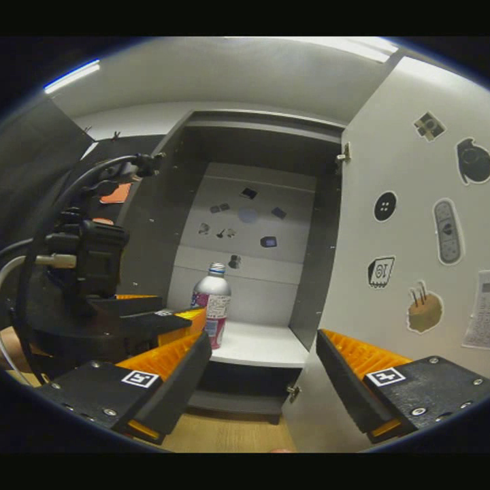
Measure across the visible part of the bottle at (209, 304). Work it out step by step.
Real span ~ 6.0 cm
Edge pixels: (191, 300), (227, 308)
Span in the image = sqrt((227 - 191)**2 + (308 - 300)**2) = 37 px
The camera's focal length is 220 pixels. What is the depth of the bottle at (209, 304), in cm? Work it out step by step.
Depth = focal length * real span / span in the image = 220 * 6.0 / 37 = 35.7 cm
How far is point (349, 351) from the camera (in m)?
0.110
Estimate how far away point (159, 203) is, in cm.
42.2
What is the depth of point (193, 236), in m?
0.624
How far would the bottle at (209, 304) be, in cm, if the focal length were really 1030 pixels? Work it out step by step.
Depth = focal length * real span / span in the image = 1030 * 6.0 / 37 = 167.0 cm
